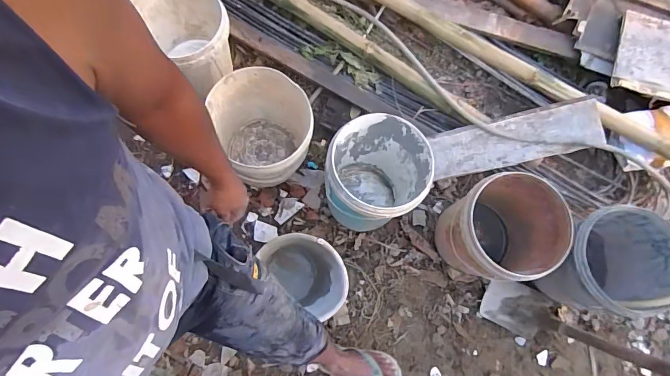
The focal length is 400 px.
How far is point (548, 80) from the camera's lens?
1.381 metres

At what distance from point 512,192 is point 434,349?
0.591 m

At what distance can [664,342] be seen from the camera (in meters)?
1.421

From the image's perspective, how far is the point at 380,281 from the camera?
55.70 inches

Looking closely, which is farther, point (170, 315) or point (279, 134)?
point (279, 134)

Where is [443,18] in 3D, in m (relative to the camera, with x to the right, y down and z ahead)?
(0.396, -0.620, 1.473)

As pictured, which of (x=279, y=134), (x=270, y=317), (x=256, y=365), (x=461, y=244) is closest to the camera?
(x=270, y=317)

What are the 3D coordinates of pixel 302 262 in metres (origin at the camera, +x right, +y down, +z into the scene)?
(-0.109, 0.250, 1.358)

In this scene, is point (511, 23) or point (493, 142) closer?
point (493, 142)

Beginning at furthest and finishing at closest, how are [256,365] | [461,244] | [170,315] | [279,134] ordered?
[279,134] > [256,365] > [461,244] > [170,315]

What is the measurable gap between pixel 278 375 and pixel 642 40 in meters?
1.683

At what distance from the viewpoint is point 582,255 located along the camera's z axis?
3.795ft

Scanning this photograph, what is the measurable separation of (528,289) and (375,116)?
82.5cm

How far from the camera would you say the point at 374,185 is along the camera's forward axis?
149.8 centimetres

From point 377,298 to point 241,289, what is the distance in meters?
0.809

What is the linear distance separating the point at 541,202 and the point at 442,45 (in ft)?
2.439

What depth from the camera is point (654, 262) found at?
4.008ft

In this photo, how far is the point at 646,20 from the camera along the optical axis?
142.6 centimetres

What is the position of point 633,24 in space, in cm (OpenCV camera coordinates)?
(104.1, -57.1, 140.8)

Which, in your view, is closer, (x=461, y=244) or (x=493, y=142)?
(x=461, y=244)

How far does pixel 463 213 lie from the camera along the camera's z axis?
3.934 feet

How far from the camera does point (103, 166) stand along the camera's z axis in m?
0.266

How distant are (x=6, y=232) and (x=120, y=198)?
86 millimetres
